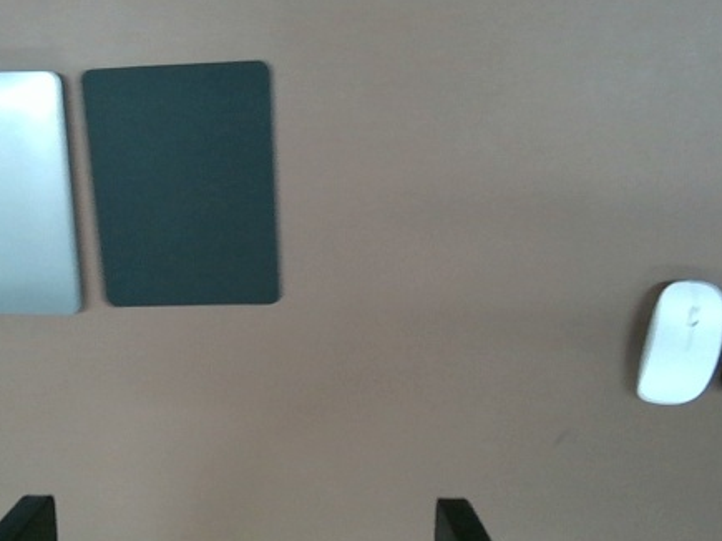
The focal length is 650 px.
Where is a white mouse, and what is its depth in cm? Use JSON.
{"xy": [687, 324], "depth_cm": 54.4}
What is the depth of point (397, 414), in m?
0.605
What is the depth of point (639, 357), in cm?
57.8
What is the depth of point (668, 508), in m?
0.615
